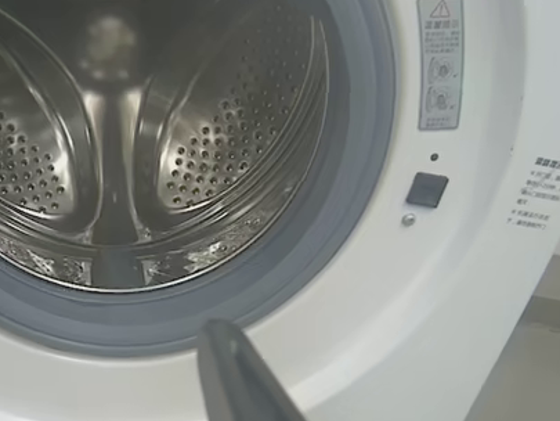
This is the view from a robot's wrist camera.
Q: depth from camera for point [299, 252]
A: That's 46.9 cm.
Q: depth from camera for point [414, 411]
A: That's 53.0 cm.
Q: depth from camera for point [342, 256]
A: That's 48.0 cm.
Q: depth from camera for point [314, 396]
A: That's 50.6 cm.
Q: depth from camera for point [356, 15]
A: That's 40.4 cm.
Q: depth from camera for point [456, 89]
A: That's 44.4 cm.
